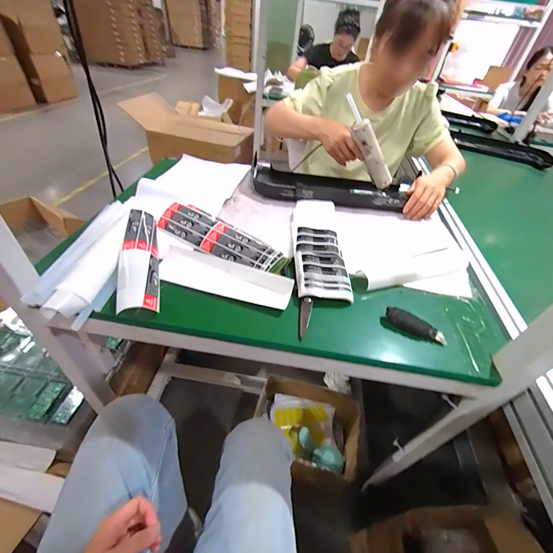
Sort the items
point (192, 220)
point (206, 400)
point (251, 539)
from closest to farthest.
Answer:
point (251, 539) → point (192, 220) → point (206, 400)

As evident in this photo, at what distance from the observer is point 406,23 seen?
62.8 centimetres

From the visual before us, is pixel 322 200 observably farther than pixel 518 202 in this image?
No

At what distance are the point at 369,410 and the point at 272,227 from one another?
36.42 inches

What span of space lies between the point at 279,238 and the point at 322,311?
0.689 feet

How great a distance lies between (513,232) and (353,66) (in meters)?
1.882

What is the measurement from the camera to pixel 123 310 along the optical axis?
41.2cm

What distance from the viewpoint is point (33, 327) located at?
0.451 m

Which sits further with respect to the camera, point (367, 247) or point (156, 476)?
point (367, 247)

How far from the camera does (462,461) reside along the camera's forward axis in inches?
38.52

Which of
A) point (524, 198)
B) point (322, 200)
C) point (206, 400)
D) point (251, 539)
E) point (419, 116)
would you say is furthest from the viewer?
point (524, 198)

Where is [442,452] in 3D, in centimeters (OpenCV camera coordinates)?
(60.6, 64.1, 104.9)

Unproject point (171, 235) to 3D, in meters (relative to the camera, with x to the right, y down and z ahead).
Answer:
(-0.217, -0.084, 0.580)

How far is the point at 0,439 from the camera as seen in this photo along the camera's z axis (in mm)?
722

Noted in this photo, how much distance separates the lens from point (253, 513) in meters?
0.425

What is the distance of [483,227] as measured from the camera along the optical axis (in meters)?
2.142

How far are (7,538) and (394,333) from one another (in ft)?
2.805

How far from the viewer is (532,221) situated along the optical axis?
1.905 m

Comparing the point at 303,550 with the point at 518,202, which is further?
the point at 518,202

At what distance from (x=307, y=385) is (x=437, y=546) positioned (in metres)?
0.533

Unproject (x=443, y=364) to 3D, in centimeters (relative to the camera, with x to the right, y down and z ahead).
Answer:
(24.7, 12.9, 42.2)

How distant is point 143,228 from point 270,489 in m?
0.499

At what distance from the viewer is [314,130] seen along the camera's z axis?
29.43 inches
